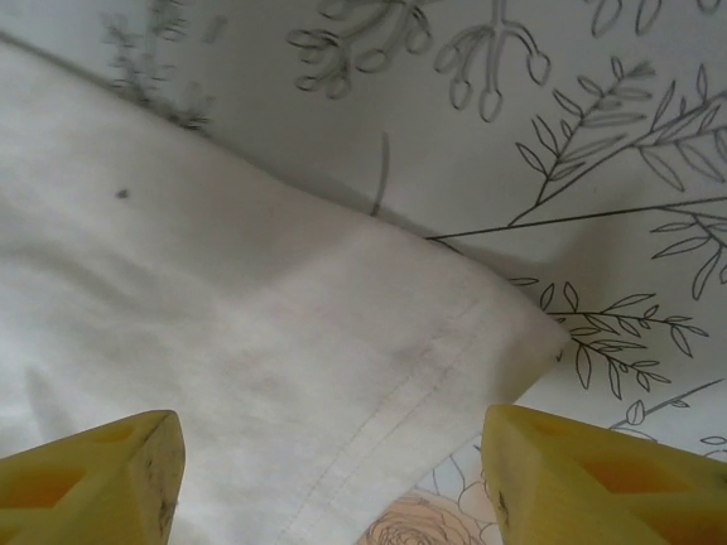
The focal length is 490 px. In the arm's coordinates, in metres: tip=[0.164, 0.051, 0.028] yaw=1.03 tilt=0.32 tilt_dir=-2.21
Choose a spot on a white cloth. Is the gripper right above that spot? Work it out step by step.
White cloth: at (327, 350)
Spot straight below the gripper: (362, 358)
Offset right in the image ≈ -0.009 m
Offset up in the image ≈ 0.001 m
Image right, in the arm's axes = (cos(yaw), sin(yaw)) = (cos(1.03), sin(1.03)) = (0.515, 0.857)
Image up, in the arm's axes = (-sin(yaw), cos(yaw)) = (-0.857, 0.515)
Move = offset right × image right + offset up × image up = -0.009 × (0.515, 0.857) + 0.001 × (-0.857, 0.515) = (-0.005, -0.007) m
Goal = tip + move = (0.164, 0.051) + (-0.005, -0.007) = (0.159, 0.044) m
Length of the move = √((-0.005)² + (-0.007)²) = 0.009 m
Lined up (within 0.02 m)? 0.009 < 0.02, so yes
